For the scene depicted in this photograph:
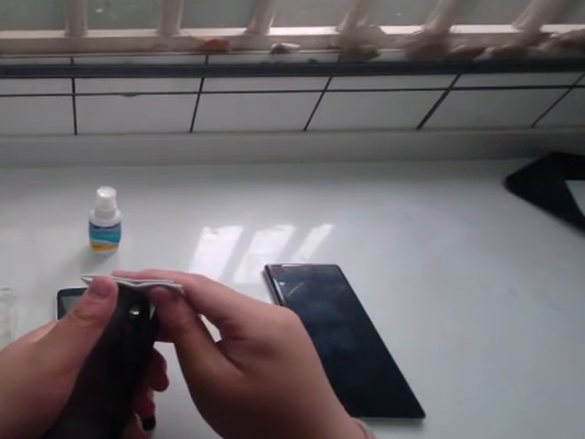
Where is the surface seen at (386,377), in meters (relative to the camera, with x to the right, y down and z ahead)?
(0.059, 0.156, 0.432)

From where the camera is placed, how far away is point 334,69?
0.542 meters

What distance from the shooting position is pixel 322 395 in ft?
0.898

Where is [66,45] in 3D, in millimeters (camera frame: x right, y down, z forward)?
(-218, -241, 391)

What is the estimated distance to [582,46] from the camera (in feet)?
2.048

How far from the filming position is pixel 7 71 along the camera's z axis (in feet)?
1.256

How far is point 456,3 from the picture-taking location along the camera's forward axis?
1.768ft

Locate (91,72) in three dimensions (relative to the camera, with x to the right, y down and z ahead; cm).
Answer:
(-20.5, -21.5, 43.2)

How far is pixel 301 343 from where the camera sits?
27.6cm

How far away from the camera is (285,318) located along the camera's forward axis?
0.278 m

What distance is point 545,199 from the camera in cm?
70.1

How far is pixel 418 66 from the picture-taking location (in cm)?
57.6
